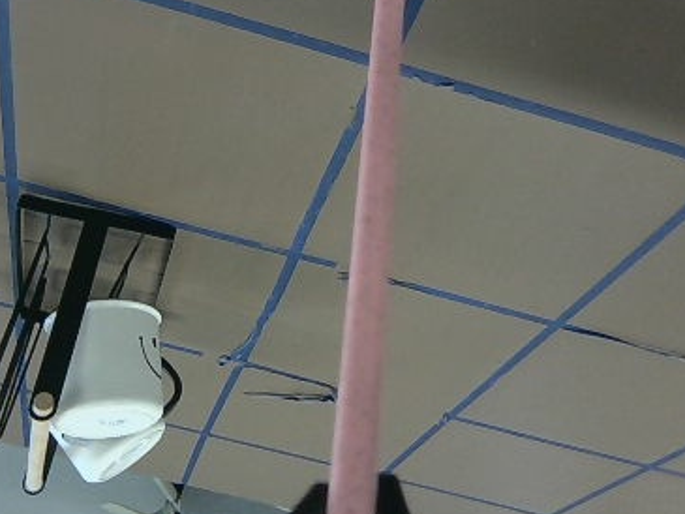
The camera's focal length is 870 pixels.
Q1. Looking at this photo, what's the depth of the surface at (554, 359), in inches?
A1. 32.6 in

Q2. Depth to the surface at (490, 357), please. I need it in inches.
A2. 33.2 in

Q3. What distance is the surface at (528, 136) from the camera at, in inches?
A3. 22.6 in

